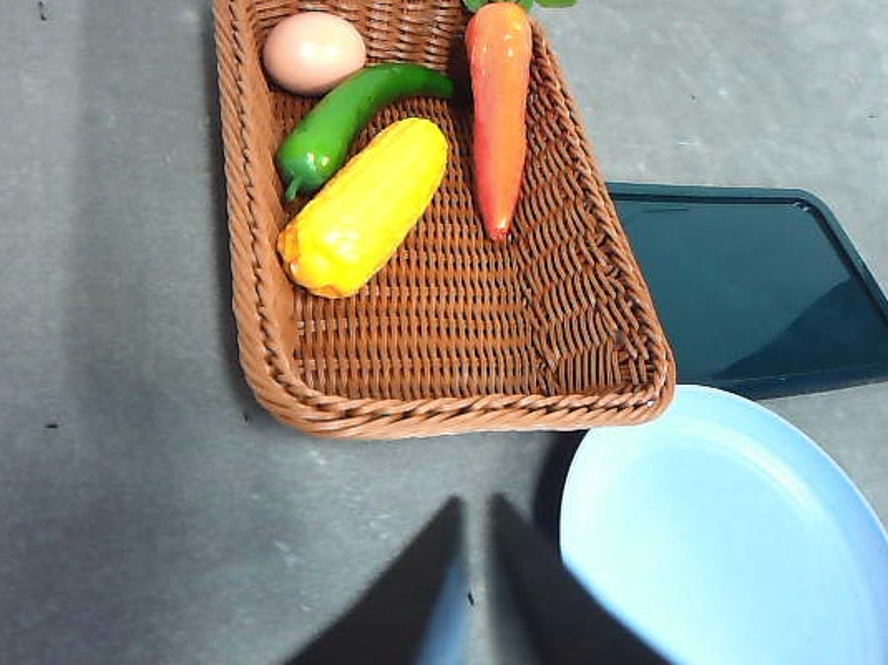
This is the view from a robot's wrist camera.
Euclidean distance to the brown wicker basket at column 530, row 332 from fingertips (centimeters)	28.2
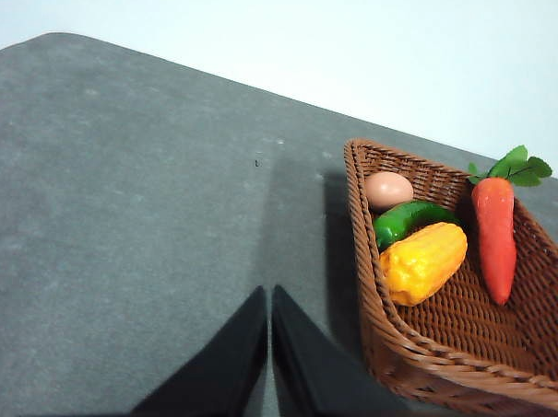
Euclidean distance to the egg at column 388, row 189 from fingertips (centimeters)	32.3
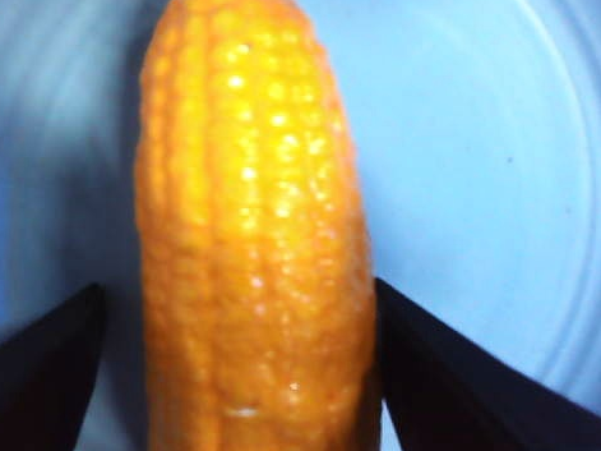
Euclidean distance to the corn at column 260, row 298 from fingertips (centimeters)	3.1
